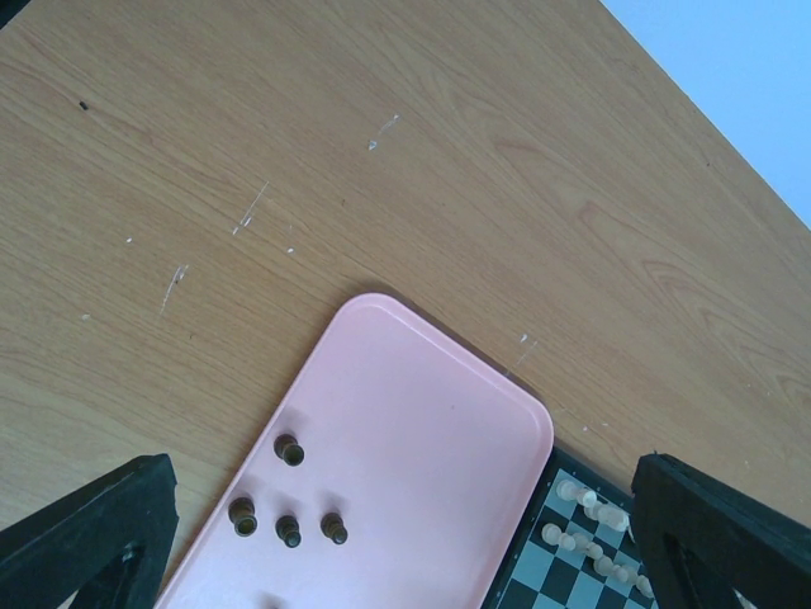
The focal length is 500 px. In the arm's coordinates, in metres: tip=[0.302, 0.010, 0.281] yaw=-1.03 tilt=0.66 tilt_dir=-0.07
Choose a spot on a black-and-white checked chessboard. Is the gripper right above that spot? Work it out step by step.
Black-and-white checked chessboard: pixel (541, 576)
Going straight down, the gripper lands at: (246, 389)
Offset right in the picture ~ 0.237 m
Offset up in the picture ~ -0.160 m
Picture right, in the arm's axes = (cos(yaw), sin(yaw)) = (cos(-1.03), sin(-1.03)) = (0.515, -0.857)
Picture up, in the arm's axes = (-sin(yaw), cos(yaw)) = (0.857, 0.515)
Move = offset right * picture right + offset up * picture up = 0.237 * (0.515, -0.857) + (-0.160) * (0.857, 0.515) = (-0.015, -0.286) m
New position = tip + move = (0.302, 0.010) + (-0.015, -0.286) = (0.287, -0.276) m
Length of the move = sqrt((-0.015)**2 + (-0.286)**2) = 0.286 m
Lined up (within 0.02 m)? 0.286 >= 0.02, so no
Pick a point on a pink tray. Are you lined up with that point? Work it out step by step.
Pink tray: pixel (426, 447)
Going straight down, the gripper lands at: (246, 389)
Offset right in the picture ~ 0.136 m
Offset up in the picture ~ -0.049 m
Picture right, in the arm's axes = (cos(yaw), sin(yaw)) = (cos(-1.03), sin(-1.03)) = (0.515, -0.857)
Picture up, in the arm's axes = (-sin(yaw), cos(yaw)) = (0.857, 0.515)
Move = offset right * picture right + offset up * picture up = 0.136 * (0.515, -0.857) + (-0.049) * (0.857, 0.515) = (0.028, -0.142) m
New position = tip + move = (0.302, 0.010) + (0.028, -0.142) = (0.330, -0.132) m
Length of the move = sqrt(0.028**2 + (-0.142)**2) = 0.145 m
Lined up (within 0.02 m)? 0.145 >= 0.02, so no
